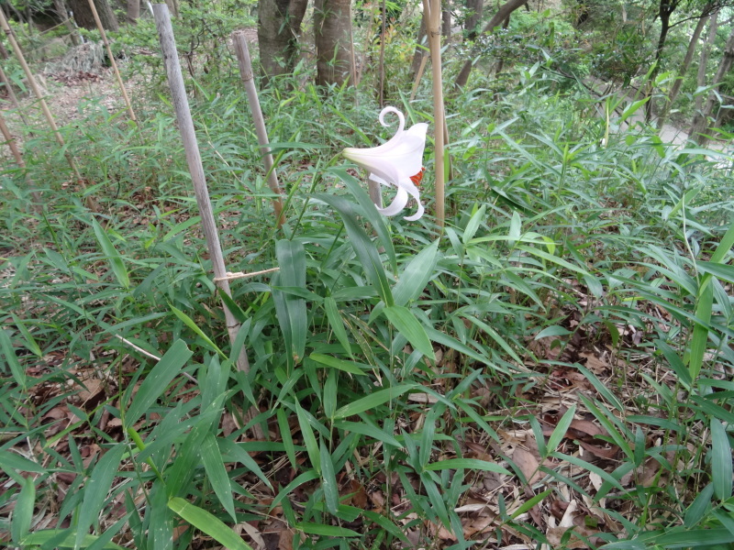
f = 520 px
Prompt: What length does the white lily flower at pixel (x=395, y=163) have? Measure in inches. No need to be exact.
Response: 7 inches.

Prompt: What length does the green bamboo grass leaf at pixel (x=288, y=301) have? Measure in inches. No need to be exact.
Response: 7 inches.

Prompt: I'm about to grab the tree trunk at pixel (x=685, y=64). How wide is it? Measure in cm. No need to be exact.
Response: 7 centimetres.

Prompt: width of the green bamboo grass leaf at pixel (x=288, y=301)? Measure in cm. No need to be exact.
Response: 5 centimetres.

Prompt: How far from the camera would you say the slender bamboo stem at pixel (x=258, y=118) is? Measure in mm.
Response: 921 millimetres.

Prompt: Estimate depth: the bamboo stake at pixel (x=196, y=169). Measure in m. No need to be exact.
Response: 0.71 metres.

